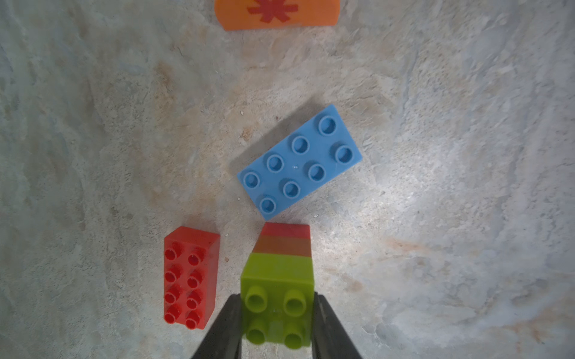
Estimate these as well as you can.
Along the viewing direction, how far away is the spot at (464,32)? 9.8 cm.
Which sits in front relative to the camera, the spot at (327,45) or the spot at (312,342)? The spot at (312,342).
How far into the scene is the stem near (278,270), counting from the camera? 8.7 cm.
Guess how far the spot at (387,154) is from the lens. 11.5 cm.
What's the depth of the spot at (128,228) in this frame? 14.6 cm.
